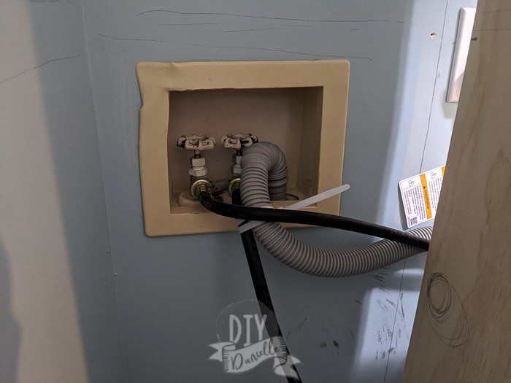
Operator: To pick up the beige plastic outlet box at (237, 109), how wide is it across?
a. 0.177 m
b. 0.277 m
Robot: b
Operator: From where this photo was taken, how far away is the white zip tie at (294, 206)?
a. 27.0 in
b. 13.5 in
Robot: a
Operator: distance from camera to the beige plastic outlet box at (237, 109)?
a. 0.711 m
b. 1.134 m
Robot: a
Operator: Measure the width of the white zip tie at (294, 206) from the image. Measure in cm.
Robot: 0.7 cm.
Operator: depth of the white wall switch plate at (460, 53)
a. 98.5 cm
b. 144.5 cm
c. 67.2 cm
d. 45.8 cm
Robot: c
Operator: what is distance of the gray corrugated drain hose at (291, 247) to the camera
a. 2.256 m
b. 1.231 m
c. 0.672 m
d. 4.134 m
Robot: c
